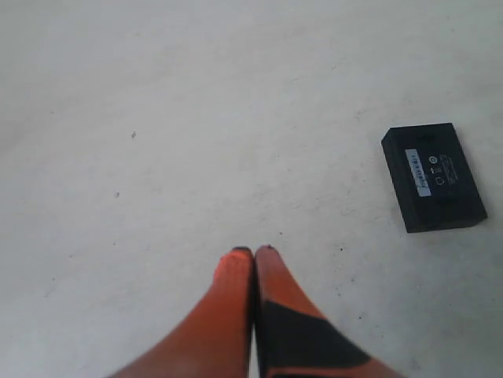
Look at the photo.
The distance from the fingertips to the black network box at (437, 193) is 22.3 cm.
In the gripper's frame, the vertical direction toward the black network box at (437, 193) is down.
